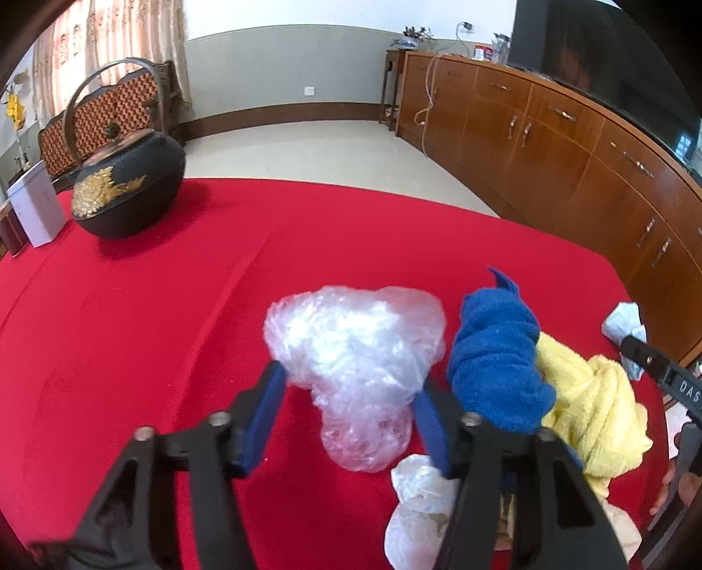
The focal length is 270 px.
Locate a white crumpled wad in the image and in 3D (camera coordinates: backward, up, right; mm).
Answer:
(417, 504), at (-74, -76, 27)

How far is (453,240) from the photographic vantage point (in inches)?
9.04

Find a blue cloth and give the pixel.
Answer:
(496, 360)

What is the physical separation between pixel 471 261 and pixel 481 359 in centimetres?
14.2

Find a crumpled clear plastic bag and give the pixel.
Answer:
[356,351]

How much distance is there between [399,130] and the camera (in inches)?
71.30

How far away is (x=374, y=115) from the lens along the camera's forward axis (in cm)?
215.2

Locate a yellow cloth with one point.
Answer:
[588,395]

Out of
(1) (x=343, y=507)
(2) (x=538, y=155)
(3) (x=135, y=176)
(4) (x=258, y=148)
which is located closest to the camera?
(1) (x=343, y=507)

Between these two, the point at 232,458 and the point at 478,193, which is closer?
the point at 232,458

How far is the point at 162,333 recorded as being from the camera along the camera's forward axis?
0.153 meters

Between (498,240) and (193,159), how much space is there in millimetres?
2029

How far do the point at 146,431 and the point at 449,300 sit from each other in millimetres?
190

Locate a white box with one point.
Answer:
[37,211]

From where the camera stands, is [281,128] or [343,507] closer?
[343,507]

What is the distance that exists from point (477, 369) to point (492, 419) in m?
0.022

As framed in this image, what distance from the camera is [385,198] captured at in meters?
0.270

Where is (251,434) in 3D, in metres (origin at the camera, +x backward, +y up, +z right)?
(-0.071, -0.041, -0.028)

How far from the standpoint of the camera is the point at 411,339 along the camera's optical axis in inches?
3.79

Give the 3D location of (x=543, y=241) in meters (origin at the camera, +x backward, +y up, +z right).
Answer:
(-0.249, 0.069, 0.240)

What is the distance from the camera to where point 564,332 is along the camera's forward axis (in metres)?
0.166

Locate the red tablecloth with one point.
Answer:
(132, 329)

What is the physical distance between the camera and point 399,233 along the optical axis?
9.08 inches
